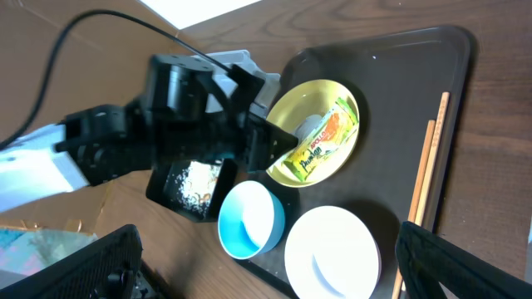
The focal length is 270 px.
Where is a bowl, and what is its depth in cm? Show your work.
Position in the image: (252, 211)
Edge pixels: (251, 181), (251, 257)
Size in the image = 257 − 181 = 76 px
Real size ≈ 11.8 cm
Depth = focal length × real size ÷ size in the image = 270 × 11.8 ÷ 76 = 41.9 cm
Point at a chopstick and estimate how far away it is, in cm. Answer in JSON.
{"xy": [431, 145], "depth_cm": 31.9}
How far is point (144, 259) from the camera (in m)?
0.65
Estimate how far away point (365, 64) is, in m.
0.42
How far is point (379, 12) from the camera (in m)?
0.44
